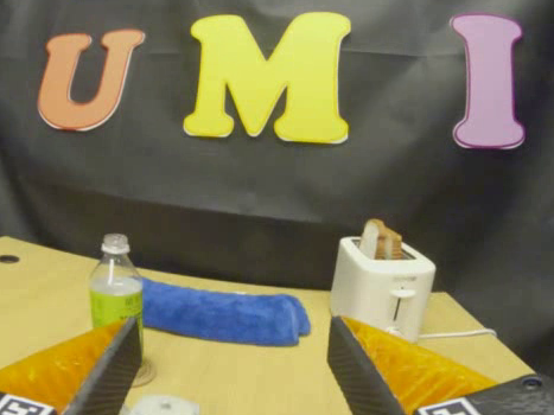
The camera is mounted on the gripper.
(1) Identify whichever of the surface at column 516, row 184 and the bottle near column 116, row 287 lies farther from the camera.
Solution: The surface at column 516, row 184.
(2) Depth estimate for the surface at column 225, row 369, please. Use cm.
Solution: 51.2 cm.
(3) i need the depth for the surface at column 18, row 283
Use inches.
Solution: 26.6 in.
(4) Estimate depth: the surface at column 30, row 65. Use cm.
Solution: 92.7 cm.
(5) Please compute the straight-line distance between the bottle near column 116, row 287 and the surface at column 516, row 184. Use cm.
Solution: 75.1 cm.
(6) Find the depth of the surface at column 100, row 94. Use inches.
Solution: 34.9 in.
